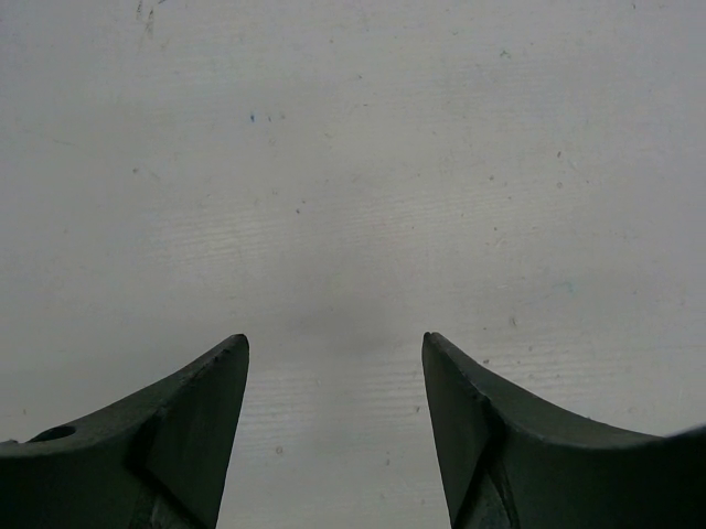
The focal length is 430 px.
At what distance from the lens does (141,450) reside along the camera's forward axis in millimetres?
72

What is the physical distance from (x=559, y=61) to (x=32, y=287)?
348mm

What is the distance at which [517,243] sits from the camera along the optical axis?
10.20 inches

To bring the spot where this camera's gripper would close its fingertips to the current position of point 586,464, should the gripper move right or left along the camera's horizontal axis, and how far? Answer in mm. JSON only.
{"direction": "right", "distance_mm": 33}

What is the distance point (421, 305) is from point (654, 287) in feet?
0.470

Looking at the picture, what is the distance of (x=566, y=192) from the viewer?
26.0 cm

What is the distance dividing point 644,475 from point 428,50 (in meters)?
0.267

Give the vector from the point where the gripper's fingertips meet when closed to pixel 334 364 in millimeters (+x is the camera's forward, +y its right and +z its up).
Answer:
(108, -7, -33)

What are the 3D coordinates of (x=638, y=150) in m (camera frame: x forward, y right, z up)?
(0.261, 0.171, 0.072)

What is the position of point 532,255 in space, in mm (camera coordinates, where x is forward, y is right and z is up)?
(259, 104, 8)

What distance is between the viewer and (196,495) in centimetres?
9.7

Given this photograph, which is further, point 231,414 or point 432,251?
point 432,251

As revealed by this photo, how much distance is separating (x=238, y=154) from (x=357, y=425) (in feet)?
0.583

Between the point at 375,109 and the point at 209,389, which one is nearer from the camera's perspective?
the point at 209,389

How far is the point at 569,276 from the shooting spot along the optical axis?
25.9 cm

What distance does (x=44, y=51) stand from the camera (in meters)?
0.258

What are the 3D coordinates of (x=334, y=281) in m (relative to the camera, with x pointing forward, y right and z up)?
(0.257, -0.015, -0.008)

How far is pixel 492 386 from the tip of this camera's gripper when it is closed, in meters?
0.065

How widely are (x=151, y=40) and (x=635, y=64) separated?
297mm

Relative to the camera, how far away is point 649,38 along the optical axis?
0.860 ft

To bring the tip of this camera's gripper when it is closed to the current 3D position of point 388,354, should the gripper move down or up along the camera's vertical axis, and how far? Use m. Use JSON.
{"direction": "down", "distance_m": 0.027}

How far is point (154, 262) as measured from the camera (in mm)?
256

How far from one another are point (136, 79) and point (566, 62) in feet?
0.862

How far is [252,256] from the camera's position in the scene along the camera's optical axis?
0.257 meters

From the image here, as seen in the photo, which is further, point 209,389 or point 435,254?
point 435,254
